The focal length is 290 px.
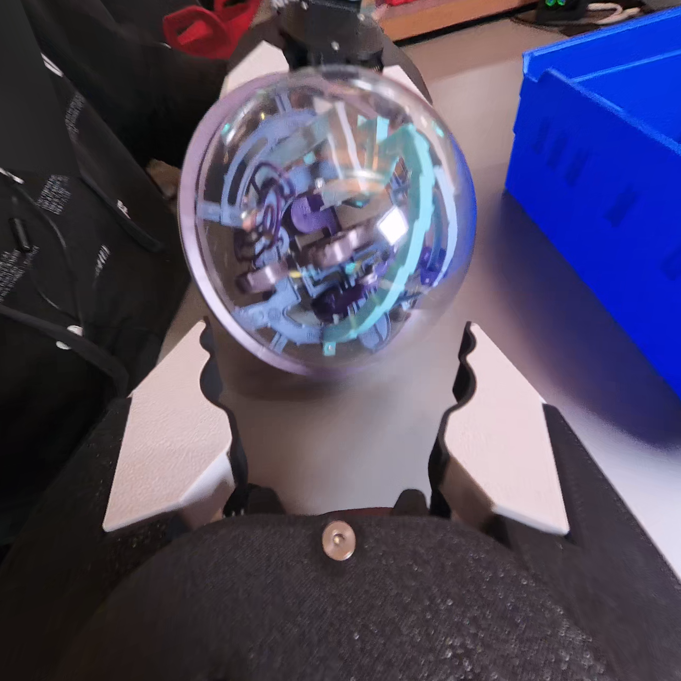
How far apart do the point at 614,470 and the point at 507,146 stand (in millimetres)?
344

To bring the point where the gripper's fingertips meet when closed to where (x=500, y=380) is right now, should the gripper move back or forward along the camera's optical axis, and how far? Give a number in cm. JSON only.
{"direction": "back", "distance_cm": 6.2}

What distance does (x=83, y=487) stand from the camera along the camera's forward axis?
0.06 m

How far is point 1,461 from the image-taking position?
195mm

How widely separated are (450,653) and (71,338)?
26.8cm

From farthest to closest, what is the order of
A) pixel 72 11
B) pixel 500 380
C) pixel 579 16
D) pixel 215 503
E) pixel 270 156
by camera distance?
1. pixel 579 16
2. pixel 72 11
3. pixel 270 156
4. pixel 500 380
5. pixel 215 503

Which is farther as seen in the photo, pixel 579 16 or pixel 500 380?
pixel 579 16

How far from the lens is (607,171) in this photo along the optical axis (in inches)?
6.79

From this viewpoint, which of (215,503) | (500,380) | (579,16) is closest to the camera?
(215,503)

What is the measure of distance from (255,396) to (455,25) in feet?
2.63

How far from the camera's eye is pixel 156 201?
298mm

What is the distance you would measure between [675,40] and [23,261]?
502 mm

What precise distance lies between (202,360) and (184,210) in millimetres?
65

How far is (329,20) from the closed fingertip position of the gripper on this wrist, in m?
0.21

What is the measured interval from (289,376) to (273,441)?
49 mm

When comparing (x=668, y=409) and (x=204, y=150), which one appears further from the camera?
(x=668, y=409)

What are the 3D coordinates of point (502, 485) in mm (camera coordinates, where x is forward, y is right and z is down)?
(62, 35, 31)

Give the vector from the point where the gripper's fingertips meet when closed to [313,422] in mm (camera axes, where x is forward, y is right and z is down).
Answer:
(49, -19, 72)

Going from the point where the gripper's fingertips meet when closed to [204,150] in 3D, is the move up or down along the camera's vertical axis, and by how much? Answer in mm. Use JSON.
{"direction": "up", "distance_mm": 63}

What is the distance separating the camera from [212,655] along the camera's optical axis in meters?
0.04

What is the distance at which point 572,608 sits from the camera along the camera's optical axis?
0.147 ft

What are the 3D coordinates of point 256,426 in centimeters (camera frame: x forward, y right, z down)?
(20.8, -6.1, 6.3)

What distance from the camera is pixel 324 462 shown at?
18.7cm

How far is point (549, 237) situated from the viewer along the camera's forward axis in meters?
0.24

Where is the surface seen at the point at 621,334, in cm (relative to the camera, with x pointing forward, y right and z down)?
(19.5, 19.1, -0.4)

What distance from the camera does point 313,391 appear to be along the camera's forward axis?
21.5cm

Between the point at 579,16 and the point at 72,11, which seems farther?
the point at 579,16
